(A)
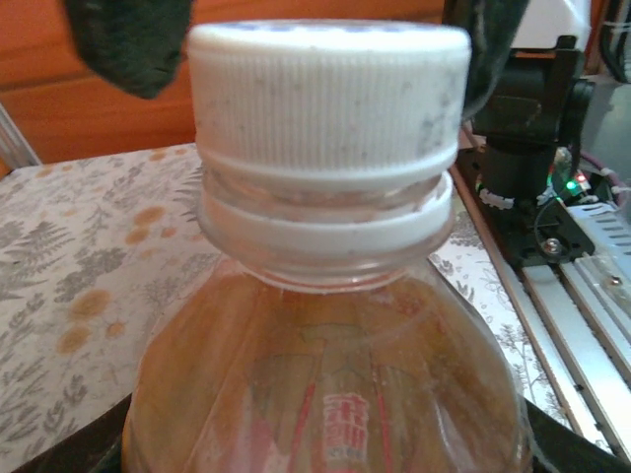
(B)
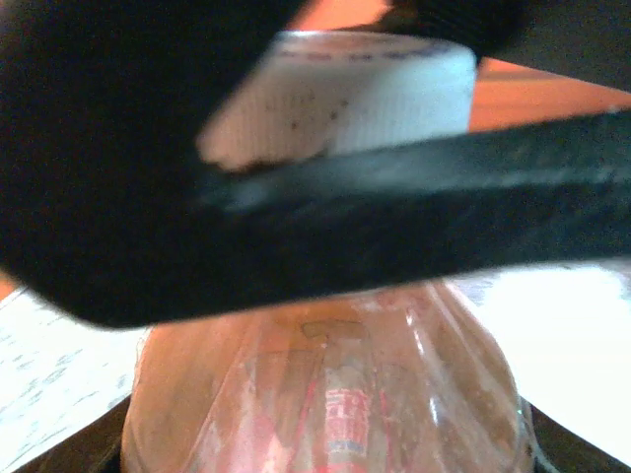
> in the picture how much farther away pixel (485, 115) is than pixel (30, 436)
23.3 cm
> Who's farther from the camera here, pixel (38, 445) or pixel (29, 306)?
Pixel (29, 306)
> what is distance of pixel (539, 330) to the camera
33.6 cm
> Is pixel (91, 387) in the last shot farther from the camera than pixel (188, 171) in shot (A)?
No
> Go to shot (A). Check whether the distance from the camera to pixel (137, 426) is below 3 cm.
No
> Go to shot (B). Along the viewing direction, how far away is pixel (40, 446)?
31.7 cm
